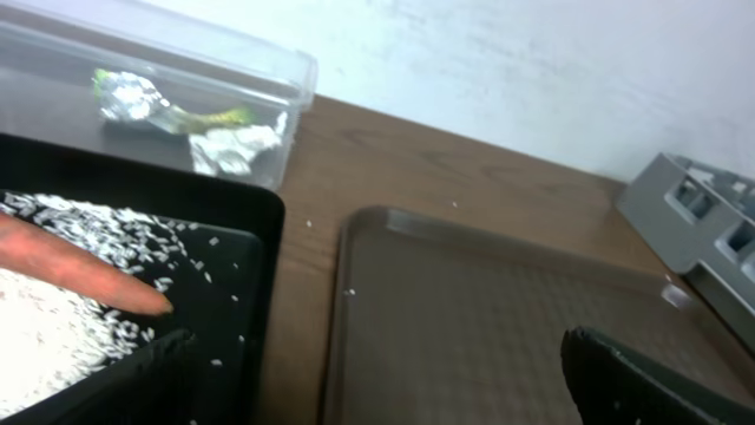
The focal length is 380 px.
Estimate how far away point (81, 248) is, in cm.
22.5
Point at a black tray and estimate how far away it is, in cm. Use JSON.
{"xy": [237, 210], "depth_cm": 29.3}
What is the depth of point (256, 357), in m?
0.213
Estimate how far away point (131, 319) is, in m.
0.221
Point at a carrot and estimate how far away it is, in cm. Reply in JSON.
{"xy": [38, 255], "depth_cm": 21.2}
